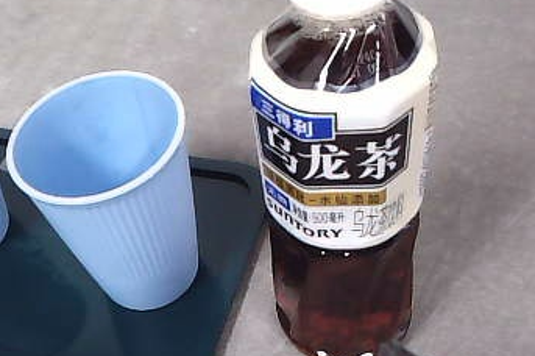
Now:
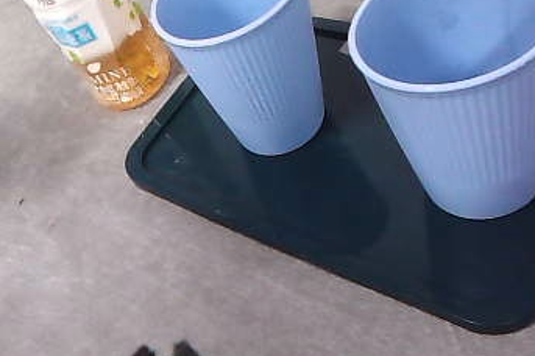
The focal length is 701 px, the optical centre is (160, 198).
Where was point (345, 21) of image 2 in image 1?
hidden
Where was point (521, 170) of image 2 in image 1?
[174, 264]
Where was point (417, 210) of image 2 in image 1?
[97, 307]
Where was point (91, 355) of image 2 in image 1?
out of view
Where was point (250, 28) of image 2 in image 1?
out of view
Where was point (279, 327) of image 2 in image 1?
out of view
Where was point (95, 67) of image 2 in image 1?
out of view
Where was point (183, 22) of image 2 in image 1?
out of view
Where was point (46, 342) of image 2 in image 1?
out of view
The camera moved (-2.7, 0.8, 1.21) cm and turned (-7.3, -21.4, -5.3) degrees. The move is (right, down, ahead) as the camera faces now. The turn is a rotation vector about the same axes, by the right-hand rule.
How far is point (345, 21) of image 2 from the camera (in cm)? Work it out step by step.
Match in image 1: hidden, so can't triangulate
Estimated depth ≈ 47.0 cm
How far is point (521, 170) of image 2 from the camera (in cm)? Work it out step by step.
Match in image 1: (174, 264)
Lens distortion: small
Without the rotation = (174, 264) rotated by (7.3, 21.4, 5.3) degrees = (448, 189)
Parallax in x = 448 − 521 = -73 px
Pixels from centre = 448 − 160 = 288 px
Depth = (focal length × move right − pixels from centre × move ahead) ÷ parallax = (701 × (-2.7) − 288 × 1.21) ÷ (-73) = (-1892.7 − 348.48) ÷ (-73) = -2241.18 ÷ (-73) = 30.7 cm
